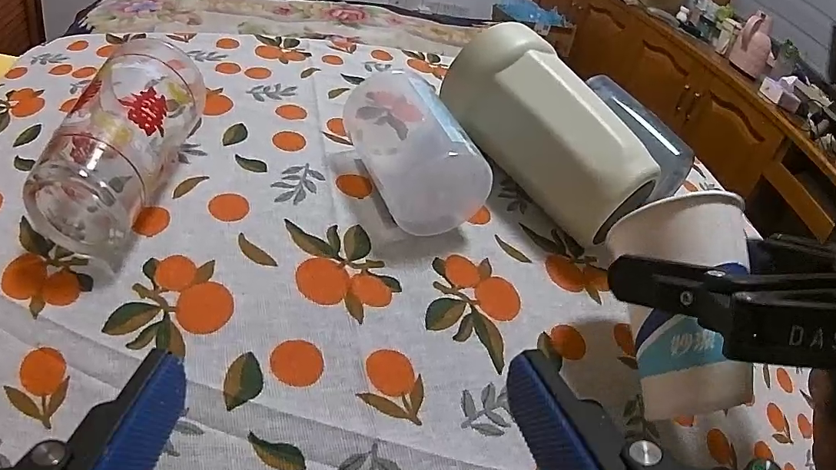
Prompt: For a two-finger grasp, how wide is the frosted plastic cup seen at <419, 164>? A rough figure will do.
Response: Around 52 millimetres across.

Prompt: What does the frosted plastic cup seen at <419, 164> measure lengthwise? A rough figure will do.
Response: 94 millimetres or so.

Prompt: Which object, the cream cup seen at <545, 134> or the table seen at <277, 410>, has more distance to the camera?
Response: The cream cup, by depth.

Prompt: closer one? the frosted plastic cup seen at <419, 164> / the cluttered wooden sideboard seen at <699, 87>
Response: The frosted plastic cup is closer.

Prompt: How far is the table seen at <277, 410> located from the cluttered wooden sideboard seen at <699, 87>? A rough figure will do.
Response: Just about 1669 millimetres.

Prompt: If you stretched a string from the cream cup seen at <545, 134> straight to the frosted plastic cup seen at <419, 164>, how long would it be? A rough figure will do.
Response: My estimate is 85 millimetres.

